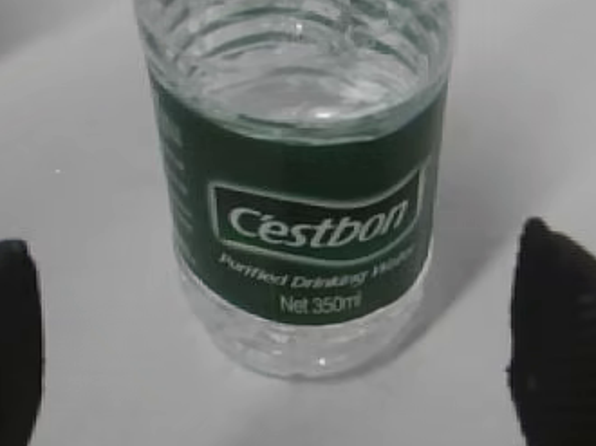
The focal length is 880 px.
> How far does the hand need to go straight ahead to be even with the green label @ 300,185?
About 3.7 centimetres.
